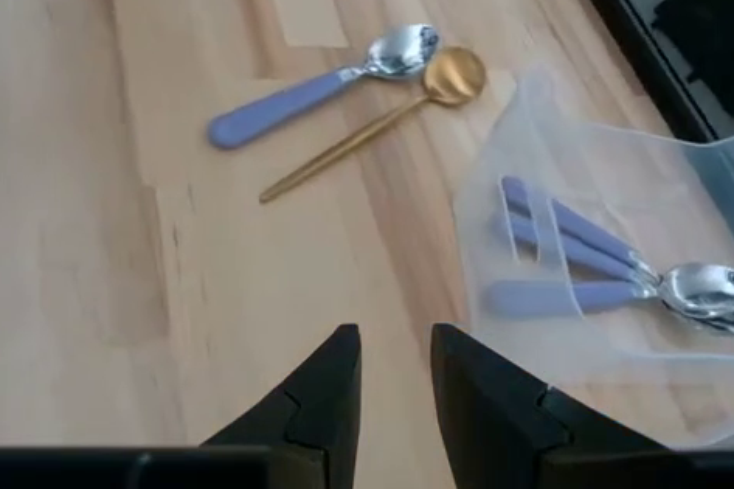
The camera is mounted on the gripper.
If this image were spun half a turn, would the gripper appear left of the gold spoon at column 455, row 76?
no
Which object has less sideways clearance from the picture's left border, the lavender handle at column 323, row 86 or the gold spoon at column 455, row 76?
the lavender handle
